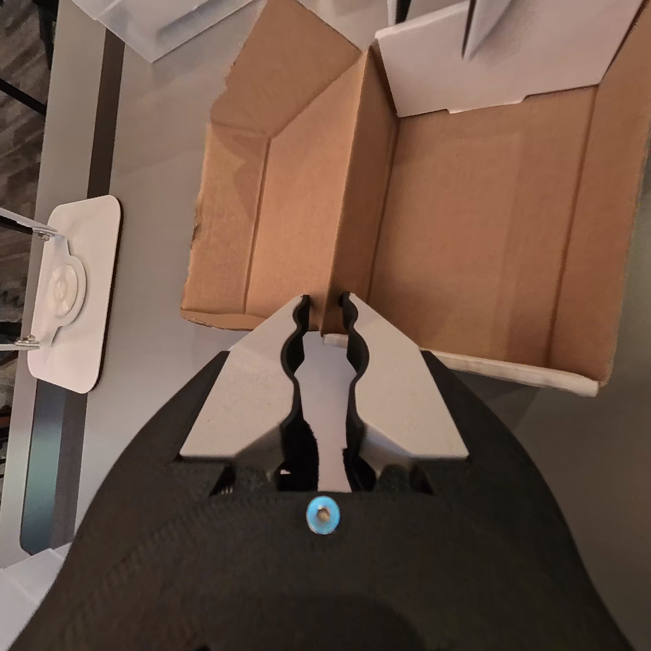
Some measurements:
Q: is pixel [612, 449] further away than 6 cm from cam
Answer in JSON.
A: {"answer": true}
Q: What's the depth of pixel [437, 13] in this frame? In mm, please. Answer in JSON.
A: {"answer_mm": 122}
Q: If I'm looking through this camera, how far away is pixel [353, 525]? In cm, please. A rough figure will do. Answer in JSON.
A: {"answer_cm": 5}
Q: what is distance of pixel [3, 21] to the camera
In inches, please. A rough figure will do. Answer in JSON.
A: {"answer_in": 109}
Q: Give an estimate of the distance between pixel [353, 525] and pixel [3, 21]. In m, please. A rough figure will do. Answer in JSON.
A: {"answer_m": 5.27}
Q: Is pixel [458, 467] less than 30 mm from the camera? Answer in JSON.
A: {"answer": false}
